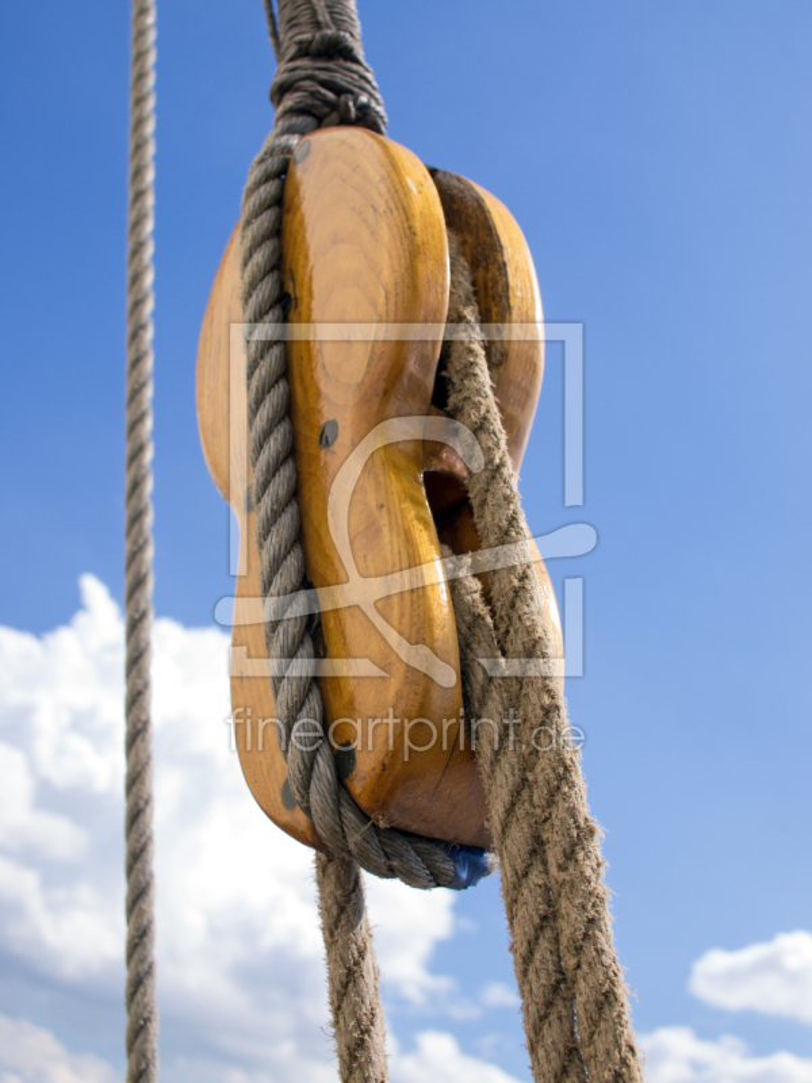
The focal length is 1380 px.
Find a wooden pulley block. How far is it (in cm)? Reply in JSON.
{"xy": [371, 469], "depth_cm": 59.1}
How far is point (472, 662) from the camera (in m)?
0.569
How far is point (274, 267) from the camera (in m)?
0.662
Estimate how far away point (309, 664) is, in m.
0.589
